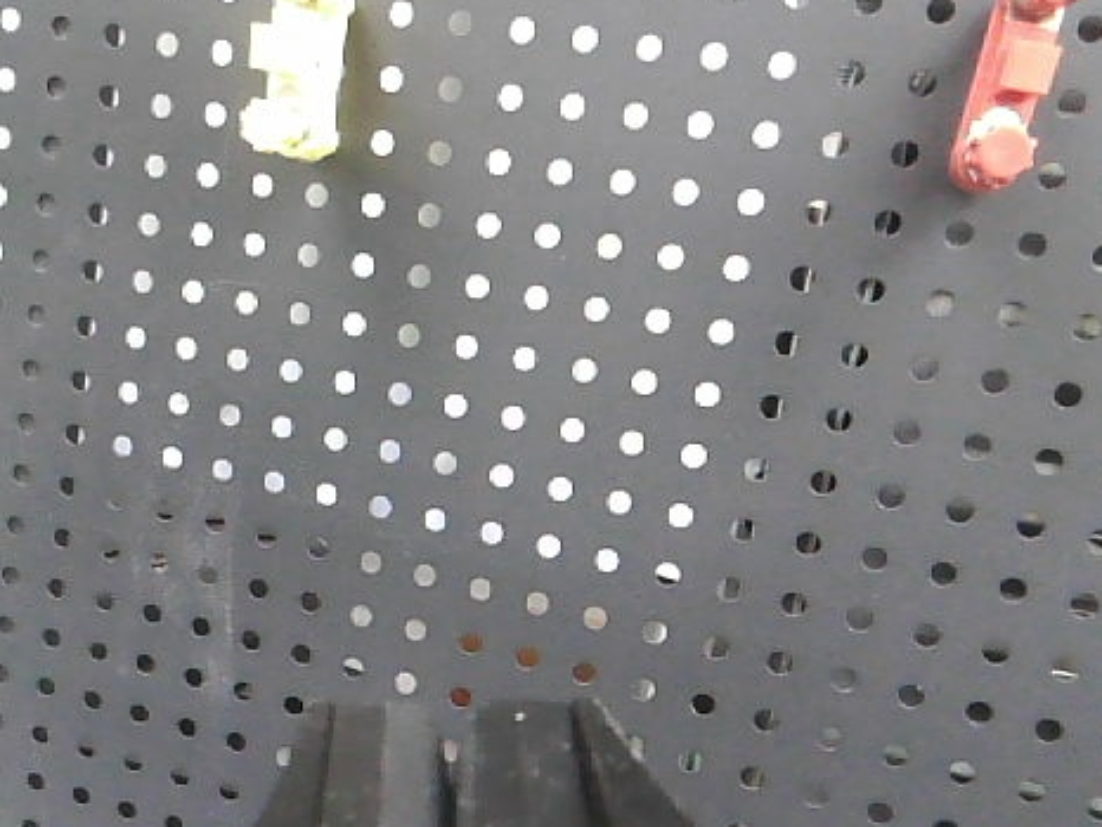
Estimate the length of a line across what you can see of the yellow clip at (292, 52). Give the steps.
Real span: about 2.5 cm
Endpoints: (249, 48), (343, 58)
Span in the image = sqrt((343 - 249)^2 + (58 - 48)^2) = 95 px
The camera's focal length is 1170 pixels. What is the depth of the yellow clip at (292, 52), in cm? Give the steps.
Depth = focal length * real span / span in the image = 1170 * 2.5 / 95 = 30.8 cm
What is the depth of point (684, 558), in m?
0.31
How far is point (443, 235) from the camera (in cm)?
31.3
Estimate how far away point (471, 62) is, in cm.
30.4
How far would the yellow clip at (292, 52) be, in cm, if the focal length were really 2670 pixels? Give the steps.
Depth = focal length * real span / span in the image = 2670 * 2.5 / 95 = 70.3 cm
